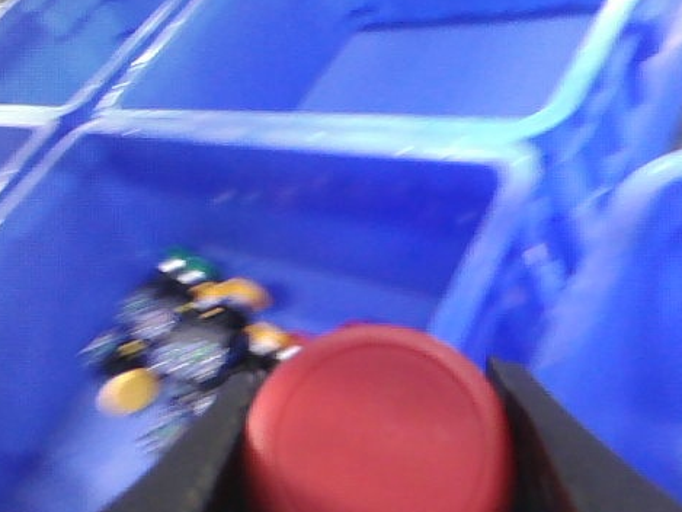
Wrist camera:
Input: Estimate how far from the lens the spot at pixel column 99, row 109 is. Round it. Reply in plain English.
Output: Depth: 61 centimetres.
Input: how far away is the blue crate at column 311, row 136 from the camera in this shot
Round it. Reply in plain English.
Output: Maybe 44 centimetres.
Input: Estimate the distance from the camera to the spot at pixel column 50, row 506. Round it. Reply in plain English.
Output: Its depth is about 57 centimetres.
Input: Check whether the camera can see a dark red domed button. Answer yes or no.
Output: yes
